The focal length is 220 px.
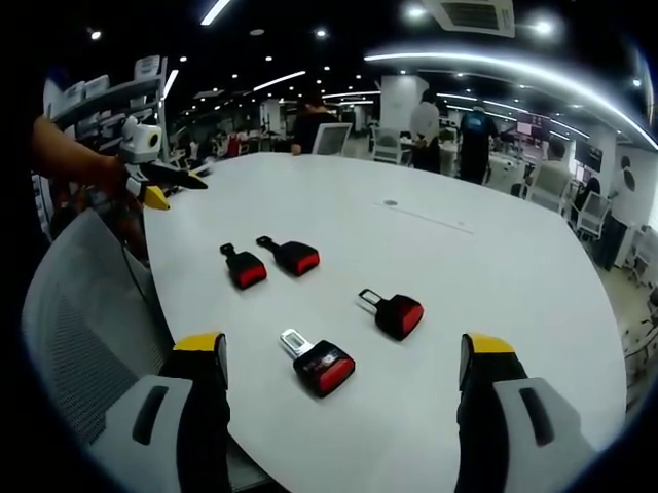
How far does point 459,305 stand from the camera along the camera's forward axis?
28.3cm

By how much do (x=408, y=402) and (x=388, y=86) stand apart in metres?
5.344

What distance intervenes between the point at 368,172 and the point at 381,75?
4.505 metres

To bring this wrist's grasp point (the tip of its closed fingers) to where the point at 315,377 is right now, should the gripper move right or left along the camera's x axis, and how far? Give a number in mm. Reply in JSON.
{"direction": "left", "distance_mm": 24}

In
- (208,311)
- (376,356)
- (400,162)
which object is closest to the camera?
(376,356)

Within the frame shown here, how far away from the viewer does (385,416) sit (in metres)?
0.158

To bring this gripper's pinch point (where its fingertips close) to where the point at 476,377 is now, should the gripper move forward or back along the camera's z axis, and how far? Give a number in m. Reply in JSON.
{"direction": "back", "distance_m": 0.063}

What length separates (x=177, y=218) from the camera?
0.596 m

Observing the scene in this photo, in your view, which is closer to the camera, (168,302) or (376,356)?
(376,356)

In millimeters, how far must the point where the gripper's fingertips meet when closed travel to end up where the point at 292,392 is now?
119

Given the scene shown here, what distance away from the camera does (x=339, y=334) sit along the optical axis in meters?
0.254

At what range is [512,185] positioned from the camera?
2066 mm

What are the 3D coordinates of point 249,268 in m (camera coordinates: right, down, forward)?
(-0.136, 0.040, 0.322)

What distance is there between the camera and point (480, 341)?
0.082 metres

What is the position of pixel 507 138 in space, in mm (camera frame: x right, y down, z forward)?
(2774, -1702, 2378)

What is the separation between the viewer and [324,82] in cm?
450.3

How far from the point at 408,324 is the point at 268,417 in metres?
0.192

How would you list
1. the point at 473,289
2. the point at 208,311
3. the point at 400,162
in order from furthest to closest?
1. the point at 400,162
2. the point at 473,289
3. the point at 208,311

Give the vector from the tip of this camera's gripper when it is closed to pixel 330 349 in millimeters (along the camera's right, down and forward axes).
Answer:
(-9, 47, 78)

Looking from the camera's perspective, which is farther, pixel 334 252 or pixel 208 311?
pixel 334 252

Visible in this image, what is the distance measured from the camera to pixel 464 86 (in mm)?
3226

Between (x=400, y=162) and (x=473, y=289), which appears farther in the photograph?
(x=400, y=162)

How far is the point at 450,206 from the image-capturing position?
25.79 inches

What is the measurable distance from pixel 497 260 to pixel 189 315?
58.8cm

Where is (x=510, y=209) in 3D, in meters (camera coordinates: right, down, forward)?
(0.734, -0.144, 0.689)

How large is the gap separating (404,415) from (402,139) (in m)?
3.197

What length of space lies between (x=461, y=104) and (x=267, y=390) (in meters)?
5.360
